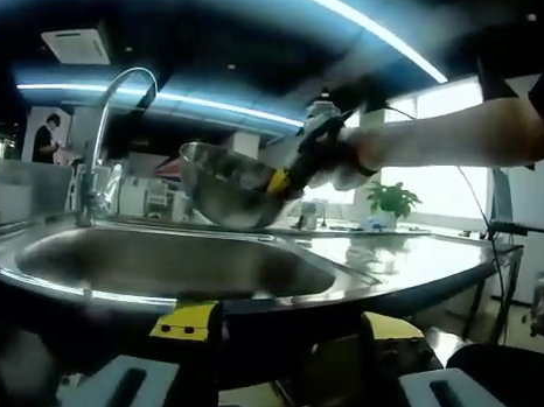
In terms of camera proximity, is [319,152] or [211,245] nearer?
[319,152]

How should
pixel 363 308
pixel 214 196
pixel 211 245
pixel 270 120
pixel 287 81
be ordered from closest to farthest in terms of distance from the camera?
pixel 363 308, pixel 214 196, pixel 211 245, pixel 287 81, pixel 270 120

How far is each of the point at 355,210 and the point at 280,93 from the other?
208.0cm

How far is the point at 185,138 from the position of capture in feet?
15.041

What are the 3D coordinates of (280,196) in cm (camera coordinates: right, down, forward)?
(1.4, -1.1, 39.1)

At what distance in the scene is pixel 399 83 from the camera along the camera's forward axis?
8.955 feet

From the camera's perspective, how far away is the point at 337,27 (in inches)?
79.47

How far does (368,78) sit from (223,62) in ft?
6.283

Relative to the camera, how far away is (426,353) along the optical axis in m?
0.063

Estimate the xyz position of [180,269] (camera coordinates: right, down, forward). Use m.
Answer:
(-0.191, 0.135, 0.474)

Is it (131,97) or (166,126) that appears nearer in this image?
(131,97)

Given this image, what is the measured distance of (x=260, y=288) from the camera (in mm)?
490

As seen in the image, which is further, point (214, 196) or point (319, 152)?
point (319, 152)

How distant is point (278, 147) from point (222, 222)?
14.829 feet

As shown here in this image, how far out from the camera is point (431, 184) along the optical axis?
2464mm

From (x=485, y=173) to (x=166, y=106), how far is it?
15.787ft

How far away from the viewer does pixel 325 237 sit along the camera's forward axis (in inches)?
25.29

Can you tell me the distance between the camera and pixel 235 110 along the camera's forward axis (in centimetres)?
406.2

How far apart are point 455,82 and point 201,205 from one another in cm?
308.3

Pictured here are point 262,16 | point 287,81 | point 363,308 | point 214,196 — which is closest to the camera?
point 363,308

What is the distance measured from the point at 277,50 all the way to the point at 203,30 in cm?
90.7

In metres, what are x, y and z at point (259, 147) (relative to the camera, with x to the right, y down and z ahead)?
(-0.255, -1.126, 4.898)

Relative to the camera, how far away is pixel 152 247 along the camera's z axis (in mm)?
460
